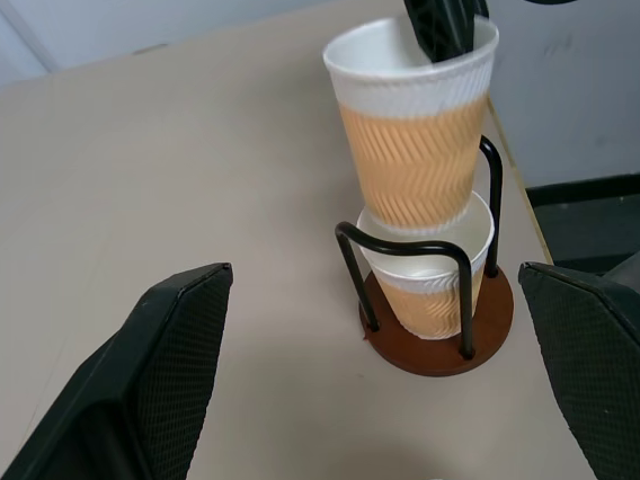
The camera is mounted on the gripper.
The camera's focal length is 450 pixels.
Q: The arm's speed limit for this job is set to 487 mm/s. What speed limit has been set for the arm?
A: 487 mm/s
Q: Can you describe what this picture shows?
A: A wrist or gripper camera view shows two white and tan cups, one above the other, at a black wire holder with a round brown base on a pale table.
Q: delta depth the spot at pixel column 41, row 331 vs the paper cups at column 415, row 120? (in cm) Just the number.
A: 22
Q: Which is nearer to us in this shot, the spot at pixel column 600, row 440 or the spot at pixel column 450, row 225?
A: spot at pixel column 600, row 440
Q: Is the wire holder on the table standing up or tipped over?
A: Standing upright
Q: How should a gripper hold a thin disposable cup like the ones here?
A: Grip it gently so the thin sides don't get crushed.
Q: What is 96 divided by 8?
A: 96 divided by 8 is 12.
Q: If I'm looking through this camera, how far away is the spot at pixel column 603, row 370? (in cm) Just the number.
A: 7
